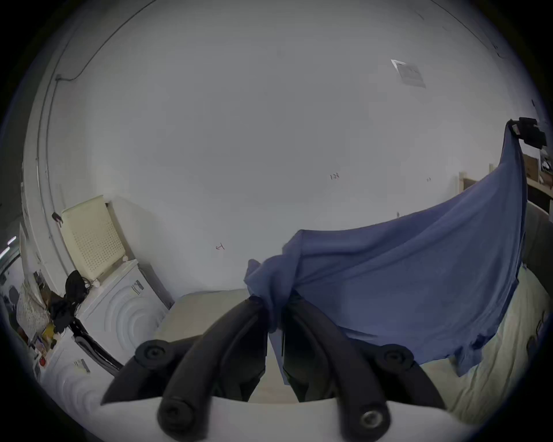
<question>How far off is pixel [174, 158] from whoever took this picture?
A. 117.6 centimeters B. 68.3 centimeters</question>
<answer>B</answer>
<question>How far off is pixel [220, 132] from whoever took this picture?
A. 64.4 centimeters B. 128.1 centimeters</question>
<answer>A</answer>
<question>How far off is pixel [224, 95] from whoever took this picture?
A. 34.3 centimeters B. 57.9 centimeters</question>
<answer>B</answer>
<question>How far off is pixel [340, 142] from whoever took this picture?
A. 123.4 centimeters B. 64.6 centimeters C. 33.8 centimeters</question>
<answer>B</answer>
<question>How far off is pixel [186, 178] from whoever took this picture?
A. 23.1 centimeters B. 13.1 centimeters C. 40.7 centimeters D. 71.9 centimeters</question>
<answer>D</answer>
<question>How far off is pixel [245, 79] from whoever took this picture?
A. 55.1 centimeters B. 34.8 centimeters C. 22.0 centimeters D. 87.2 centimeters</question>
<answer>A</answer>
